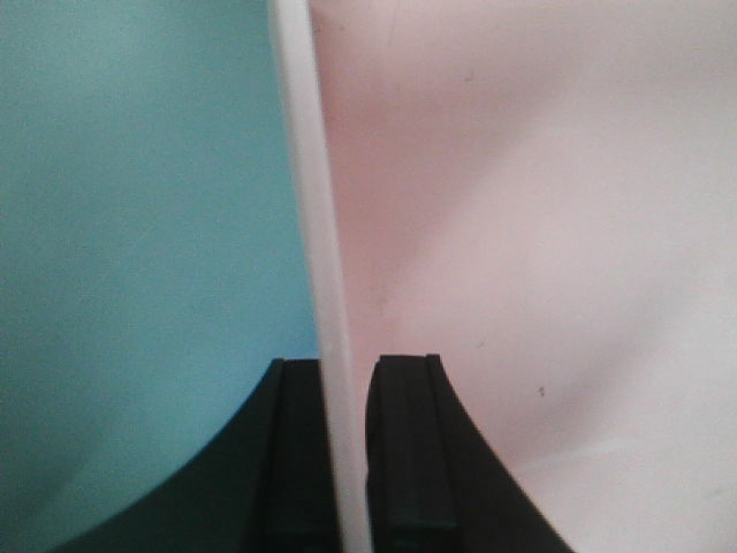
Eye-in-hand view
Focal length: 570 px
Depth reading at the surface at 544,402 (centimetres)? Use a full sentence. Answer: The camera sees the surface at 544,402 at a depth of 19.0 cm.
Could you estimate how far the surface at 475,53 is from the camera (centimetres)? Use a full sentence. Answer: The scene depth at the surface at 475,53 is 16.2 cm.
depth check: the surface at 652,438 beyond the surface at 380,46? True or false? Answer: True.
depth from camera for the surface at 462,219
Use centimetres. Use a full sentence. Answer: Measured from the camera, the surface at 462,219 is 17.2 cm away.
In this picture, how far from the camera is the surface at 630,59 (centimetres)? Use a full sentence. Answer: The surface at 630,59 appears at a camera distance of 16.8 cm.
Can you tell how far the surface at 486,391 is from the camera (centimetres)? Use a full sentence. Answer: The surface at 486,391 has a depth from the camera of 18.8 cm.
